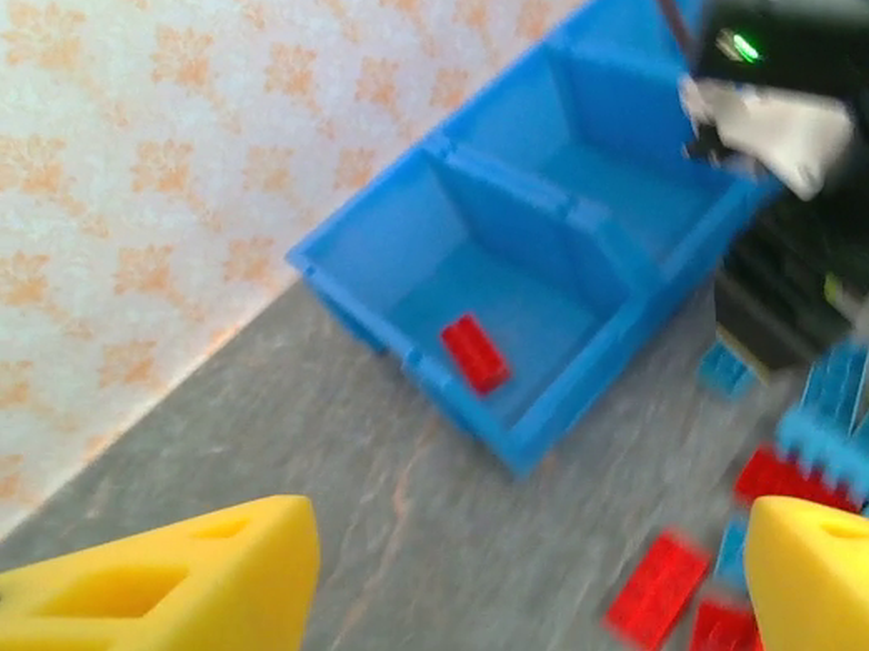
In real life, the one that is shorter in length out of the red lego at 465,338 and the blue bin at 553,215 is the red lego.
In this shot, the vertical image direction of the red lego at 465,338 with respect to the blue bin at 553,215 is down.
